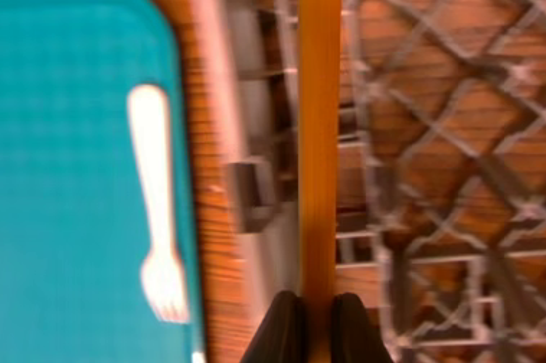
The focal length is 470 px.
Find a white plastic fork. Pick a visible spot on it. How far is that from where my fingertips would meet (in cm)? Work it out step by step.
Where the fingertips would meet: at (314, 319), depth ~ 9.5 cm
White plastic fork: at (149, 101), depth ~ 28.0 cm
Forward = object depth - fingertip depth = 28.0 - 9.5 = 18.5 cm
Right of the fingertips ~ -10.0 cm
Down from the fingertips ~ -6.3 cm
Distance = sqrt(forward**2 + right**2 + down**2) = sqrt(18.5**2 + (-10.0)**2 + (-6.3)**2) = 22.0 cm
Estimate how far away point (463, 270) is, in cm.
26.9
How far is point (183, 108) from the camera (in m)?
0.286
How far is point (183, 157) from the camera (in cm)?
28.4
